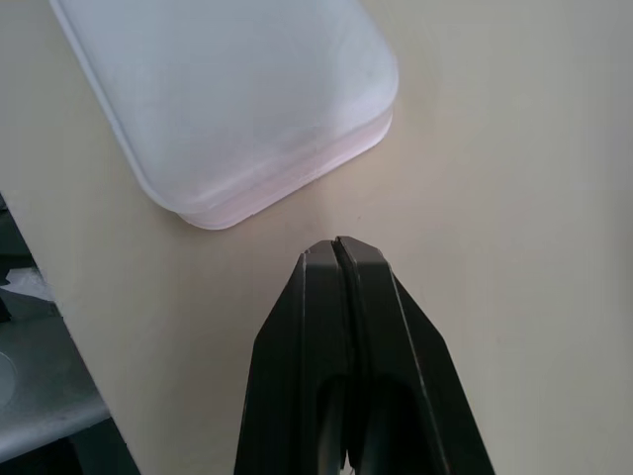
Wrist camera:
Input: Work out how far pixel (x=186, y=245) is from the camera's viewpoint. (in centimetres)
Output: 11.8 centimetres
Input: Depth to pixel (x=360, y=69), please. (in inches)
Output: 4.1 inches
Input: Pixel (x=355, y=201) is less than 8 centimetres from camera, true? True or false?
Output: false
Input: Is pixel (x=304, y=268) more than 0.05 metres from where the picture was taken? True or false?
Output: true
